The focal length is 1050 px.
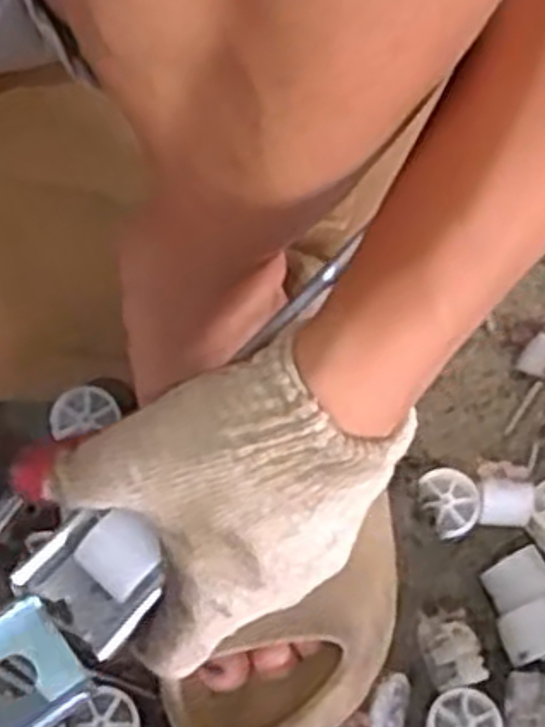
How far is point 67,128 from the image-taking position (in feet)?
2.020

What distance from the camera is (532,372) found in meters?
0.573

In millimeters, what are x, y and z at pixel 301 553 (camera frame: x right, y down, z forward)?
(10, 65, 360)

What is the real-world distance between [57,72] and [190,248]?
25.7cm

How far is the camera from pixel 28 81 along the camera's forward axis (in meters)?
0.621

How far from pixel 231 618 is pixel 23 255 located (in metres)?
0.301

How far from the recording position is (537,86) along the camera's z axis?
0.990 feet

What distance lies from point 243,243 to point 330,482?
102 millimetres

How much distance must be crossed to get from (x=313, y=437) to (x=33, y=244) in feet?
1.072

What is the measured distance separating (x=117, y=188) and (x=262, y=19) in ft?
1.186

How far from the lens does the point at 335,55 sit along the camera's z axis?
257 mm

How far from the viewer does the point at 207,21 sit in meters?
0.267

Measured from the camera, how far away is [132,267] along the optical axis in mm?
462

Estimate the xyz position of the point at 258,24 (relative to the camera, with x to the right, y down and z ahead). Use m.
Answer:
(-0.003, -0.083, 0.260)

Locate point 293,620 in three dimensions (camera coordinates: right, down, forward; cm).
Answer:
(1.0, 11.3, 46.5)

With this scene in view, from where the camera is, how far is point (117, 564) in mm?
375

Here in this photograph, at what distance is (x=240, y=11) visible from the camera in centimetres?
25.8
